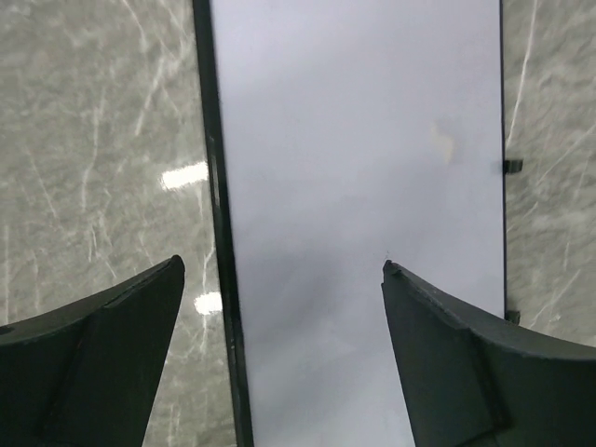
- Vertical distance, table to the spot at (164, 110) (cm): 0.0
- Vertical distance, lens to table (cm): 36.9
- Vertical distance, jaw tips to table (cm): 22.5
